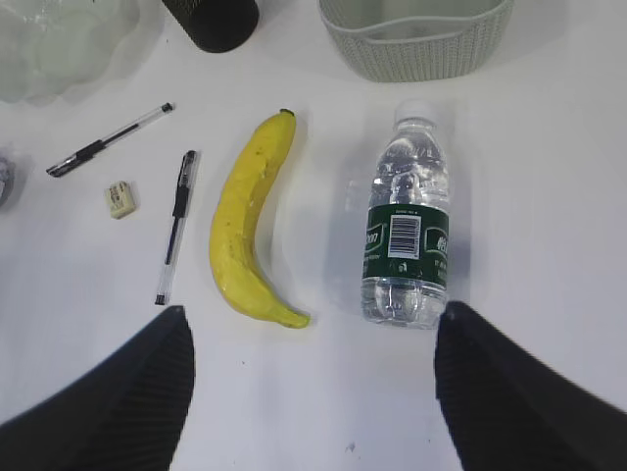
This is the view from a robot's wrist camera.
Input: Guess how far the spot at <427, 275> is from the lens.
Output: 12.8 in.
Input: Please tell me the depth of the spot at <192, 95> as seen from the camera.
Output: 19.8 in.
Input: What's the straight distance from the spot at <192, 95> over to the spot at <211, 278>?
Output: 7.8 in.
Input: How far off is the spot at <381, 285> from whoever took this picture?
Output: 13.0 in.
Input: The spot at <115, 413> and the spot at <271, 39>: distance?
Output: 18.5 in.
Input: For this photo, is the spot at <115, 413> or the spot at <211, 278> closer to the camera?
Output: The spot at <115, 413>.
